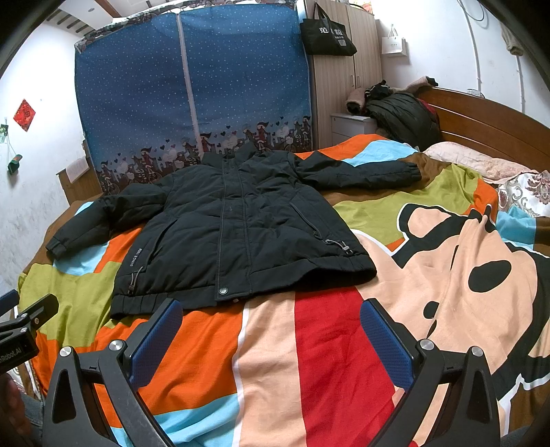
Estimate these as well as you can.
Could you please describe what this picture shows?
A black jacket is spread out on a bed with colourful bedding, with a blue fabric-covered wardrobe behind it and two gripper fingers in the foreground.
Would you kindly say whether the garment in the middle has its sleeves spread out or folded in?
Spread out.
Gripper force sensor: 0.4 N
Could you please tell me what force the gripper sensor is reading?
The gripper force sensor is reading 0.4 N.
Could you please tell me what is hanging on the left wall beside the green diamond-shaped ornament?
The diamond-shaped ornament is red.
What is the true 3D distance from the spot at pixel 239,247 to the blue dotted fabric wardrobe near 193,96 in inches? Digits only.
43.0
